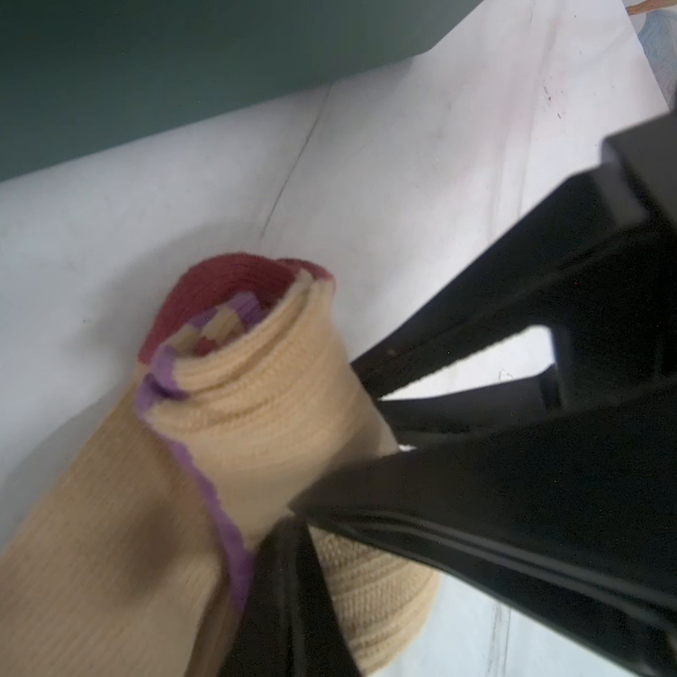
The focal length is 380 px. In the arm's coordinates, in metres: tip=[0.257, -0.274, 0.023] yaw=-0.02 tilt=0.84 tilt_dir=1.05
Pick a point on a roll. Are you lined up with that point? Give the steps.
Roll: at (250, 404)
Where the gripper would land if it went straight down: (258, 534)
Gap right in the image ~ -0.021 m
Gap up in the image ~ 0.032 m
Image right, in the arm's axes = (cos(yaw), sin(yaw)) = (cos(-0.02), sin(-0.02)) = (1.000, -0.020)
Image up, in the arm's axes = (-sin(yaw), cos(yaw)) = (0.020, 1.000)
Move = gap right * image right + gap up * image up = -0.021 * (1.000, -0.020) + 0.032 * (0.020, 1.000) = (-0.020, 0.032) m
Target = tip + move = (0.257, -0.274) + (-0.020, 0.032) = (0.237, -0.242) m
Distance to move = sqrt((-0.020)**2 + 0.032**2) = 0.038 m
Lined up (within 0.02 m)? 0.038 >= 0.02, so no
